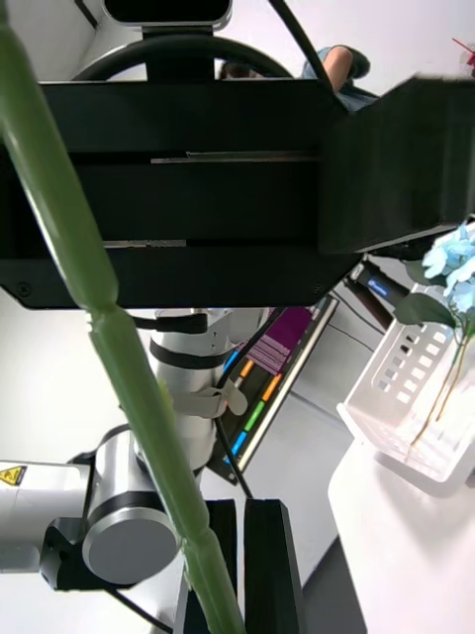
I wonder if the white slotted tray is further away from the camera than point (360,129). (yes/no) yes
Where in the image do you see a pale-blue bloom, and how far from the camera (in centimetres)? (445,260), 52.0 centimetres
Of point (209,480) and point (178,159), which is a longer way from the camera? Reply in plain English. Between point (209,480) and point (178,159), the greater distance from the camera belongs to point (209,480).
